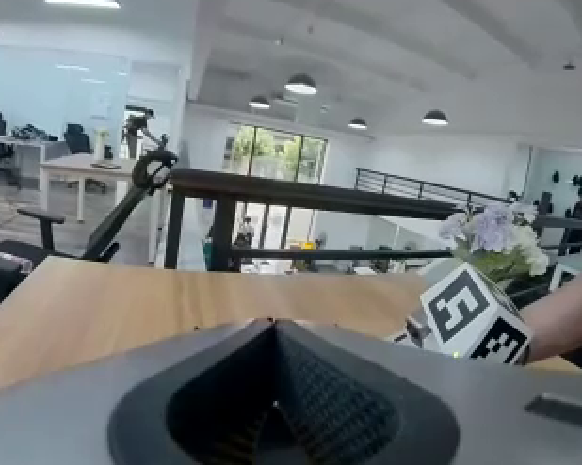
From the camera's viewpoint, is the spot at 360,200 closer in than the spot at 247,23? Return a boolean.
True
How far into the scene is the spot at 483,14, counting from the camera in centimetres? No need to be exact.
Approx. 302 cm
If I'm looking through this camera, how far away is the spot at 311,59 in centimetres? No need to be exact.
Approx. 546 cm
